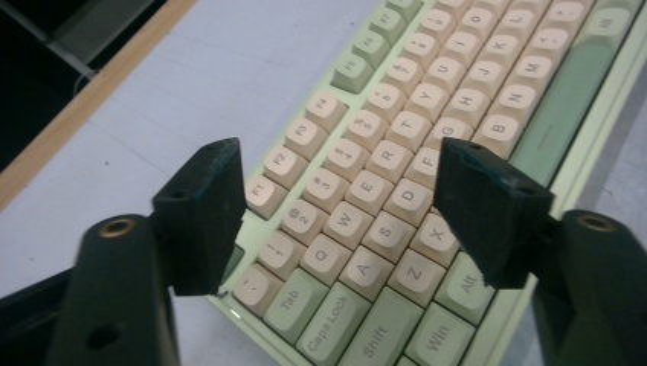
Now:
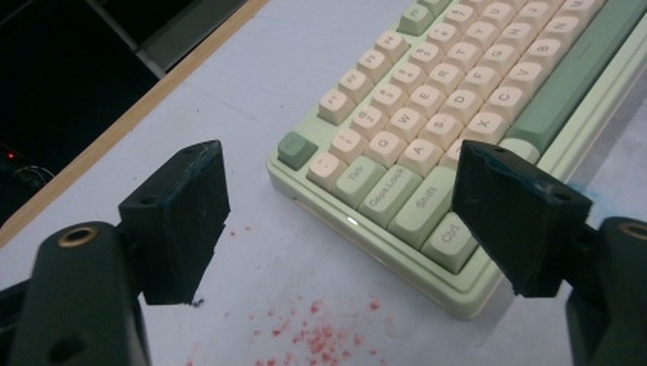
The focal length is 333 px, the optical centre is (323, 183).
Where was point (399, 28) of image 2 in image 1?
[333, 81]
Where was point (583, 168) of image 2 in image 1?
hidden
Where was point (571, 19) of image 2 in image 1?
[527, 89]
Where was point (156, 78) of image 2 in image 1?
[77, 73]
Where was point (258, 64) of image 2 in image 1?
[176, 102]
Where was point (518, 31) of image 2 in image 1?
[469, 100]
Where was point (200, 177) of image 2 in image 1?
on the gripper
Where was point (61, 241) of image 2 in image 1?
on the gripper
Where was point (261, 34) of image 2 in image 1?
[179, 59]
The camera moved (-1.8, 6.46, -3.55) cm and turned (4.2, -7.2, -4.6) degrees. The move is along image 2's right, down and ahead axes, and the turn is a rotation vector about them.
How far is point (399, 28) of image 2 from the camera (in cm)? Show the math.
In image 1: (333, 81)
Lens distortion: small
Corrected for the turn = (333, 81) rotated by (-4.2, 7.2, 4.6) degrees = (382, 109)
Disparity in y = 109 - 28 = 81 px
Pixels from centre = 109 - 183 = -74 px
Depth = (focal length * move down - pixels from centre * move ahead) / disparity = (333 * 6.46 - (-74) * (-3.55)) / 81 = (2151.18 - 262.7) / 81 = 1888.48 / 81 = 23.3 cm
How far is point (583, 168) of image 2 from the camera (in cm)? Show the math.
In image 1: hidden, so can't triangulate
Estimated depth ~ 16.2 cm
